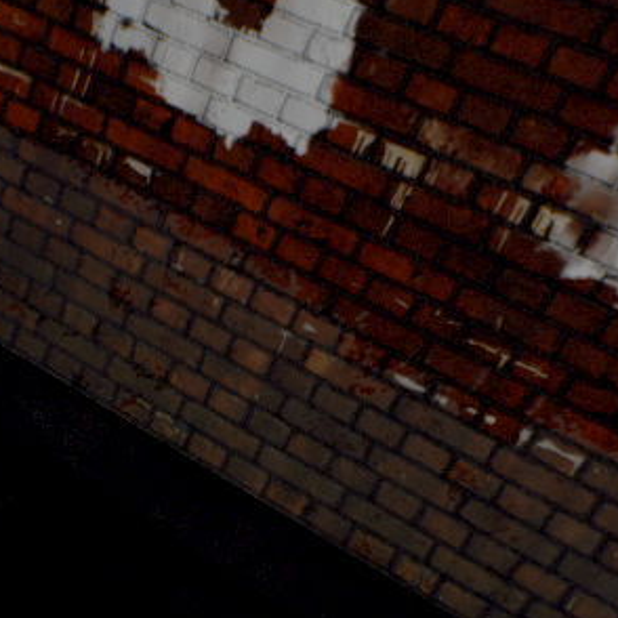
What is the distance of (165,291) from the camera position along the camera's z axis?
2256mm

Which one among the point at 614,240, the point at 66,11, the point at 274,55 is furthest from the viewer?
the point at 66,11

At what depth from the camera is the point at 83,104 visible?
229 cm

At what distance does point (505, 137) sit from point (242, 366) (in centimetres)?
101

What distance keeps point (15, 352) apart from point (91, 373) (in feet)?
1.10

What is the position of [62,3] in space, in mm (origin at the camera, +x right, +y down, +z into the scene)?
(-824, -993, 2284)

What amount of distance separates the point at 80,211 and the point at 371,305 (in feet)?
3.46

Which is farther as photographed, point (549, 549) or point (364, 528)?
point (364, 528)

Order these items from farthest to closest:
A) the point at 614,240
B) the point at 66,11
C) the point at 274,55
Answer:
the point at 66,11 > the point at 274,55 > the point at 614,240

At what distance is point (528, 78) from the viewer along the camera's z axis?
1.95 meters

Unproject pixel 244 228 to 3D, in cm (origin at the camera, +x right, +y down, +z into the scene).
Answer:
(-21, -25, 217)

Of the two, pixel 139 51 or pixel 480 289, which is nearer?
pixel 480 289

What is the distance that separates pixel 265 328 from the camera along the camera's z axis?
2.17 meters

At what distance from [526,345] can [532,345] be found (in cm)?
2

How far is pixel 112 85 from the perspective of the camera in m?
2.26

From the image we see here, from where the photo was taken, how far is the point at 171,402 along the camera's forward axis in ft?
7.46

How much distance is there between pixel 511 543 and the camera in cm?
202

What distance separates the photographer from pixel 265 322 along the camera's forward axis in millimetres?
2173

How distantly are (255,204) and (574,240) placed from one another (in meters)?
0.92

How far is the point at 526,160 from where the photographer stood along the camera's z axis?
1963 millimetres

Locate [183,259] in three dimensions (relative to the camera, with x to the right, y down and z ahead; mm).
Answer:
(-422, -155, 2231)

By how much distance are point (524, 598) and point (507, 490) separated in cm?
34
